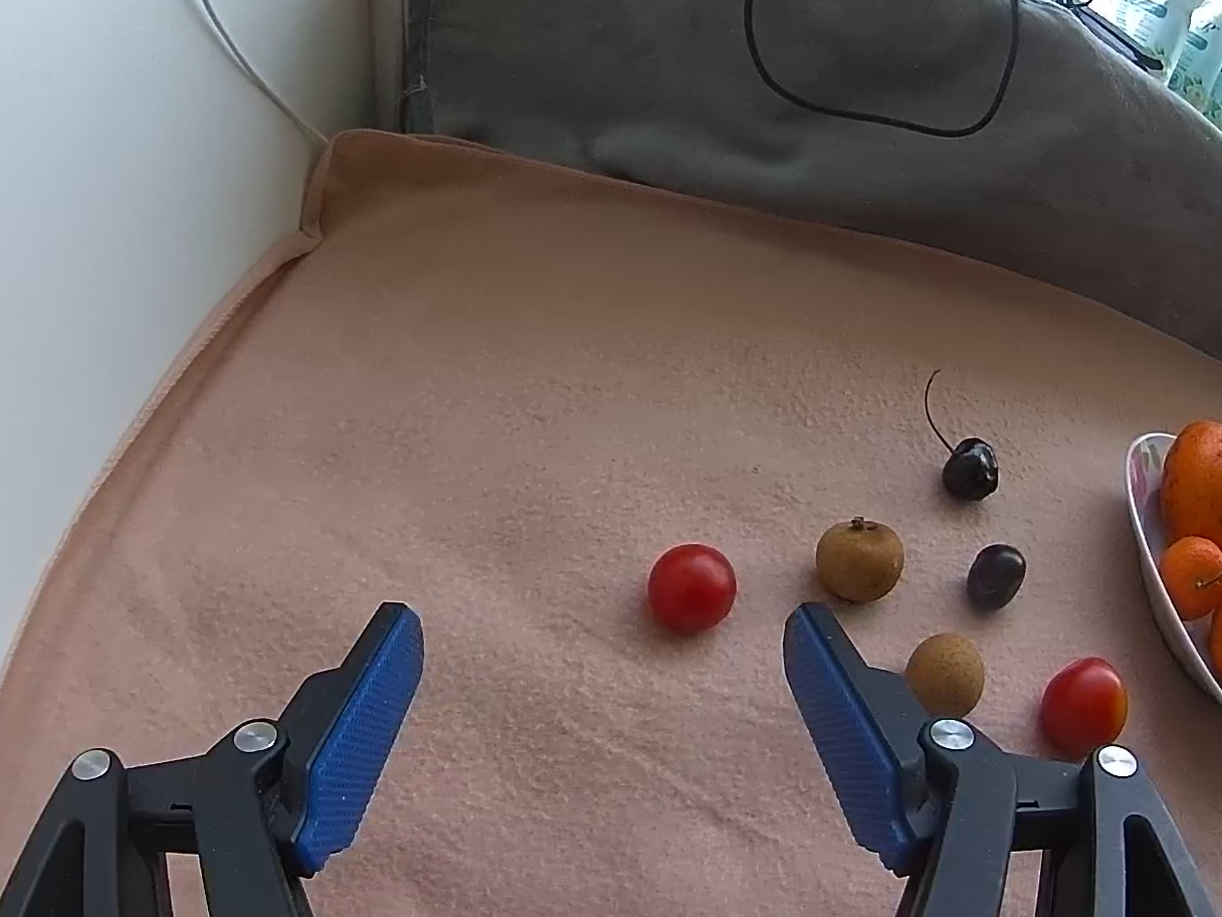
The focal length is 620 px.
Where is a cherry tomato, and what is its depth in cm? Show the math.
Location: (691, 581)
Edge pixels: (647, 588), (736, 588)
Apparent size = 736 - 647 = 89 px
Actual size ~ 2.5 cm
Depth = focal length * actual size / apparent size = 620 * 2.5 / 89 = 17.4 cm
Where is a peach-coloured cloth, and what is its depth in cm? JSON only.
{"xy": [518, 377], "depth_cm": 23.7}
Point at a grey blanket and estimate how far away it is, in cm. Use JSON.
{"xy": [574, 28], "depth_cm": 28.0}
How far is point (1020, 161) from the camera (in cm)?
26.7
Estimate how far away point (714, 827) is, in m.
0.135
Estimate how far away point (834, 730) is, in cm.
8.6
